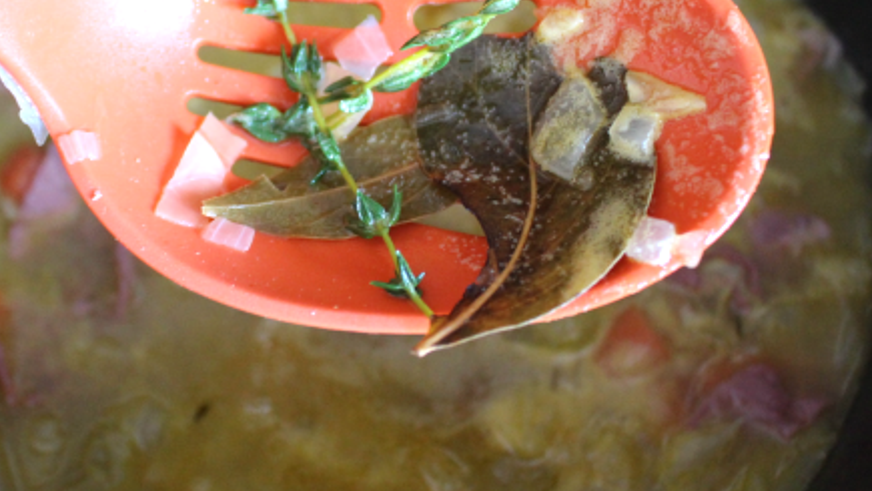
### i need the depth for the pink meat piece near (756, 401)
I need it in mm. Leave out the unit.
240

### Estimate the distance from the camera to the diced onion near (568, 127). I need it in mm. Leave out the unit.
200

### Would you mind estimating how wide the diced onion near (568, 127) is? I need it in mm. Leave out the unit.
9

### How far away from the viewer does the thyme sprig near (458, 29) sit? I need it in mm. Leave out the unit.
193

